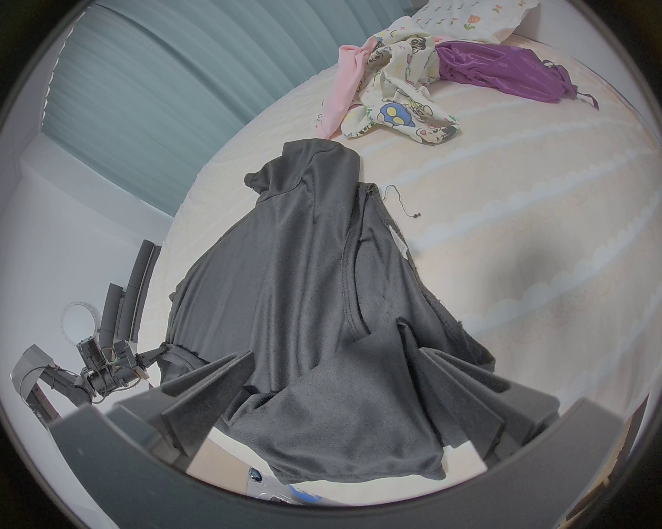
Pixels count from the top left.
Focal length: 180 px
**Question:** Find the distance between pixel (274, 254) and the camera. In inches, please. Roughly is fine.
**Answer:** 8 inches

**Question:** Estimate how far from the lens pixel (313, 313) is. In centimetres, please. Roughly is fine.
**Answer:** 16 centimetres

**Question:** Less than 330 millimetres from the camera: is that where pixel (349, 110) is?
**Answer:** yep

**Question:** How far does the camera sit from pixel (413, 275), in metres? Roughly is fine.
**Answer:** 0.13 metres

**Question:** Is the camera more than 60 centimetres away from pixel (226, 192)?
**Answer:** nope

